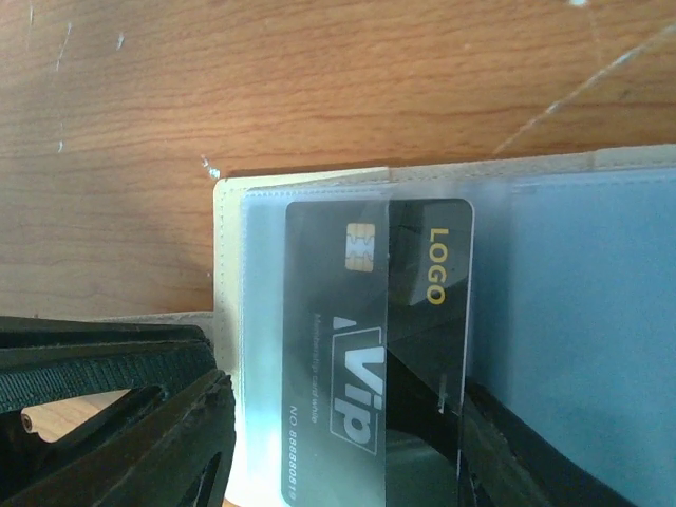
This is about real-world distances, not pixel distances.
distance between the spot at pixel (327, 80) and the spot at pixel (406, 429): 90 millimetres
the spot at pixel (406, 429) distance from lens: 87 millimetres
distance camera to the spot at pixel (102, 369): 102 millimetres
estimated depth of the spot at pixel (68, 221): 176 millimetres
